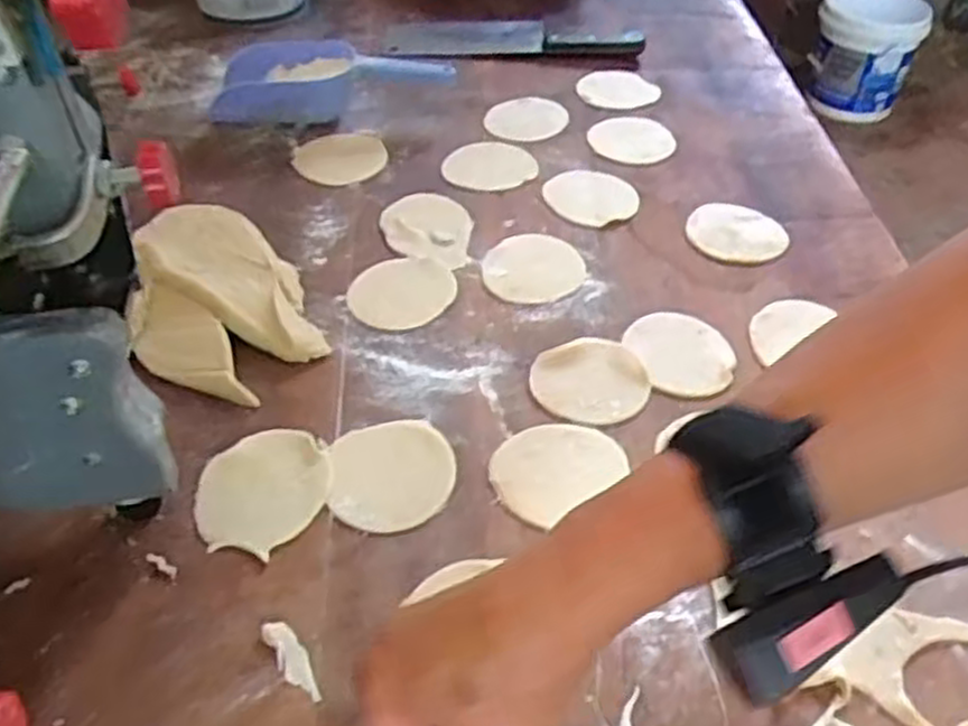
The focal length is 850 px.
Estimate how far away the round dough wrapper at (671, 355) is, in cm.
61.0
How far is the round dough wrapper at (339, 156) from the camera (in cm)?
77.8
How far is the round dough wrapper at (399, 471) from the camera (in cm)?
52.6
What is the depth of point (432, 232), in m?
0.70
